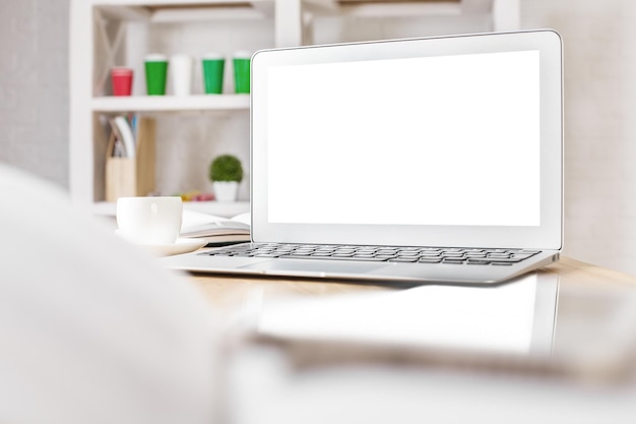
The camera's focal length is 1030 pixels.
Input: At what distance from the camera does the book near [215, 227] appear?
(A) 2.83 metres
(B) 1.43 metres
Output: (B)
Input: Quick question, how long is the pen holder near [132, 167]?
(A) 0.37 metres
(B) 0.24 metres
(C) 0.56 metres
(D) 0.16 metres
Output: (B)
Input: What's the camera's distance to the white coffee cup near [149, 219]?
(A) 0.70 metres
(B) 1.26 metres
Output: (B)
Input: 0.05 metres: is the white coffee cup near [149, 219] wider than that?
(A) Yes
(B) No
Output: (A)
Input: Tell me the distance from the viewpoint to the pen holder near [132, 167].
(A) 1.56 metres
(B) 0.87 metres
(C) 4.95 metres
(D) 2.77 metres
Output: (D)
